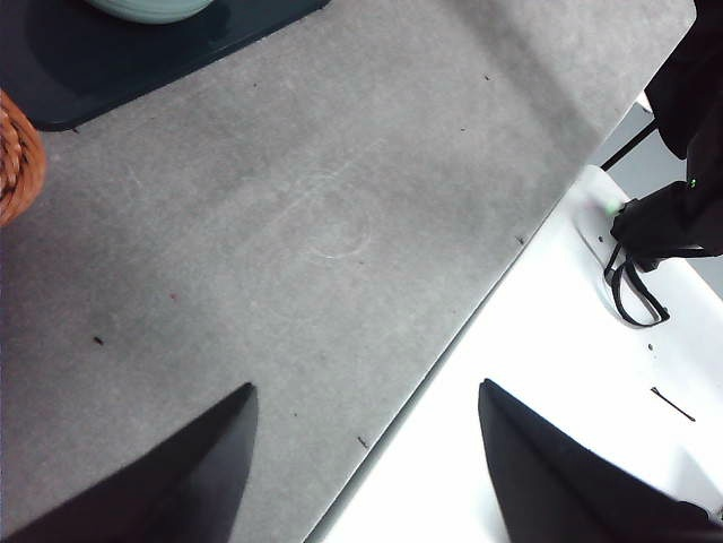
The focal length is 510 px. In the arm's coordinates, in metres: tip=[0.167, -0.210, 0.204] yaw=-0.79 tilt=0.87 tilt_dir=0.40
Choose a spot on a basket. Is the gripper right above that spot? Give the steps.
Basket: at (14, 158)
Where the gripper would land: (231, 459)
Offset right in the picture ≈ -0.116 m
Offset up in the picture ≈ 0.110 m
Picture right, in the arm's axes = (cos(yaw), sin(yaw)) = (cos(-0.79), sin(-0.79)) = (0.704, -0.710)
Picture up, in the arm's axes = (-sin(yaw), cos(yaw)) = (0.710, 0.704)
Move = offset right * picture right + offset up * picture up = -0.116 * (0.704, -0.710) + 0.110 * (0.710, 0.704) = (-0.004, 0.160) m
Goal = tip + move = (0.167, -0.210) + (-0.004, 0.160) = (0.163, -0.050) m
Length of the move = sqrt((-0.004)^2 + 0.160^2) = 0.160 m
Lined up (within 0.02 m)? 0.160 >= 0.02, so no
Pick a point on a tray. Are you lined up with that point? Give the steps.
Tray: at (68, 58)
Where the gripper would land: (231, 459)
Offset right in the picture ≈ -0.123 m
Offset up in the picture ≈ 0.214 m
Picture right, in the arm's axes = (cos(yaw), sin(yaw)) = (cos(-0.79), sin(-0.79)) = (0.704, -0.710)
Picture up, in the arm's axes = (-sin(yaw), cos(yaw)) = (0.710, 0.704)
Move = offset right * picture right + offset up * picture up = -0.123 * (0.704, -0.710) + 0.214 * (0.710, 0.704) = (0.065, 0.238) m
Goal = tip + move = (0.167, -0.210) + (0.065, 0.238) = (0.232, 0.028) m
Length of the move = sqrt(0.065^2 + 0.238^2) = 0.247 m
Lined up (within 0.02 m)? 0.247 >= 0.02, so no
